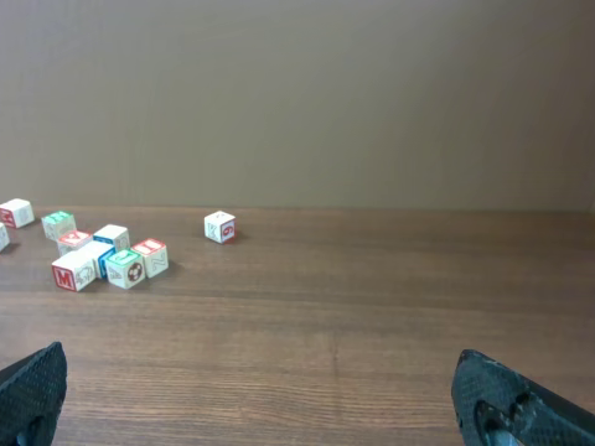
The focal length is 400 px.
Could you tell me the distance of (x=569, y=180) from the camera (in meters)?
0.663

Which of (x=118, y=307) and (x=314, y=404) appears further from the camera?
(x=118, y=307)

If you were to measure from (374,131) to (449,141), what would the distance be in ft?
0.375

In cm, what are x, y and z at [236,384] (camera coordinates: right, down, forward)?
(-5.0, 13.0, 32.0)

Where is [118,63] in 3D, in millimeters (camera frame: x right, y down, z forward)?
(-248, -221, 534)

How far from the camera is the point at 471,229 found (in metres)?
0.603

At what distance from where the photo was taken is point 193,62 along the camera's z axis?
54.3cm

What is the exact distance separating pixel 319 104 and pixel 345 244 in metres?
0.205

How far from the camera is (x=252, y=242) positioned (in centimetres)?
53.3

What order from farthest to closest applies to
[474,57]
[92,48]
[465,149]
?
[465,149]
[474,57]
[92,48]

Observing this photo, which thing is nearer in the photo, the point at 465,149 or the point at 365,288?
the point at 365,288

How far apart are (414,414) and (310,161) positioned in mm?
397

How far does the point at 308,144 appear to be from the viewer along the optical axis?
60.7cm

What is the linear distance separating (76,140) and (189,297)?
0.338 metres

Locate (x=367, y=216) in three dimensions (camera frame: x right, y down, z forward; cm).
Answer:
(10.5, -1.0, 62.6)

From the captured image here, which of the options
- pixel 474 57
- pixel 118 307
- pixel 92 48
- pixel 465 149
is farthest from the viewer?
pixel 465 149

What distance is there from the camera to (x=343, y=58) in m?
0.558

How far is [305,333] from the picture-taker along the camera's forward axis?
37.9 centimetres

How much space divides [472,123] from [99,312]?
1.837ft

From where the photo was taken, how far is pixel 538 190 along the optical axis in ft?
2.186

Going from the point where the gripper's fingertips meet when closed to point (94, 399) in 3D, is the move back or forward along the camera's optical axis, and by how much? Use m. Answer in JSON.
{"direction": "forward", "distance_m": 0.200}

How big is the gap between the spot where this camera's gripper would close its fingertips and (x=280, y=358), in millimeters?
267

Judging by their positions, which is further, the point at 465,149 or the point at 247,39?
the point at 465,149

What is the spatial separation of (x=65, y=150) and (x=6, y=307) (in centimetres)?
28.6

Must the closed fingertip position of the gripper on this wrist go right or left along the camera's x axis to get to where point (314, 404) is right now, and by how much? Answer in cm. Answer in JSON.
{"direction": "right", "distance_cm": 2.1}

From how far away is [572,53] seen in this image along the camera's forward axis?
1.909 ft

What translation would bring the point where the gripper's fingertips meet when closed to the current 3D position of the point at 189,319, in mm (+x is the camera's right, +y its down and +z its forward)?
(-98, 60, 292)
